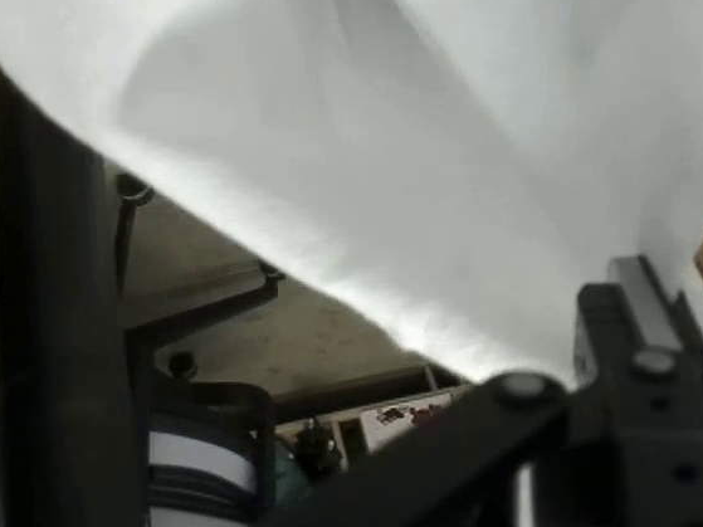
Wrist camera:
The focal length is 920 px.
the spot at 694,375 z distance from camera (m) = 0.12
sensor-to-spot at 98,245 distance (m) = 0.25
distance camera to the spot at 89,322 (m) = 0.23
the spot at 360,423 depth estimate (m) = 2.44
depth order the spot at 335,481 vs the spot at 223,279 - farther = spot at 223,279
